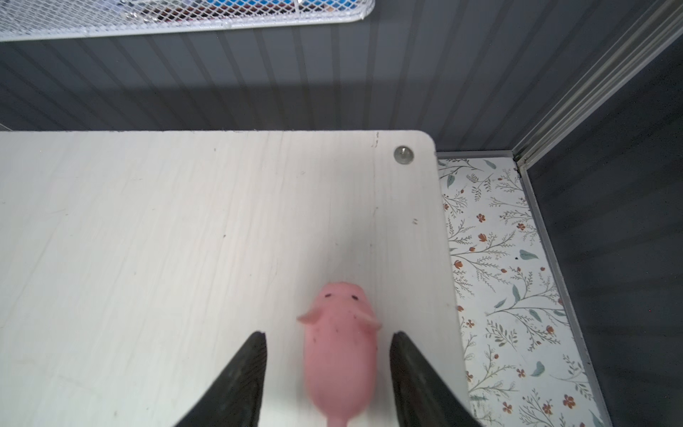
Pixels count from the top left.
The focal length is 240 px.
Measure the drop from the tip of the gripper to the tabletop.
0.8 in

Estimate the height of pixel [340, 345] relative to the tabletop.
1.0 in

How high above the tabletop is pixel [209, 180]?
0.0 in

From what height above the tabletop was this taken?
5.0 in

